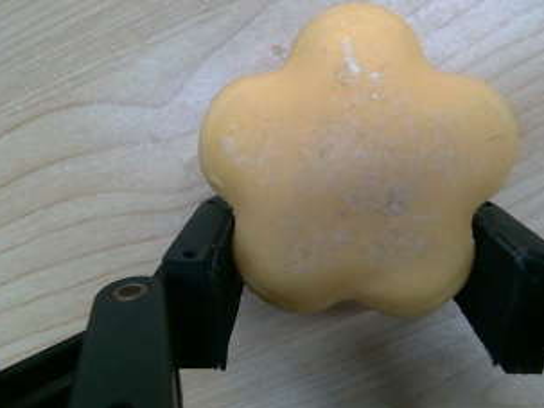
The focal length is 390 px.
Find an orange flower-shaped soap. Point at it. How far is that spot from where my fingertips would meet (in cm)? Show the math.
Where the fingertips would meet: pixel (340, 222), depth ~ 11.2 cm
Orange flower-shaped soap: pixel (359, 144), depth ~ 7.3 cm
Forward = object depth - fingertip depth = 7.3 - 11.2 = -3.9 cm
Right of the fingertips ~ 0.0 cm
Down from the fingertips ~ -1.5 cm
Straight-line distance = sqrt(forward**2 + right**2 + down**2) = sqrt((-3.9)**2 + 0.0**2 + (-1.5)**2) = 4.2 cm
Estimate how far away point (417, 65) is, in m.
0.075
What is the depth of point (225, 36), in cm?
10.6
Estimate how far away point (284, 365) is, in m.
0.121
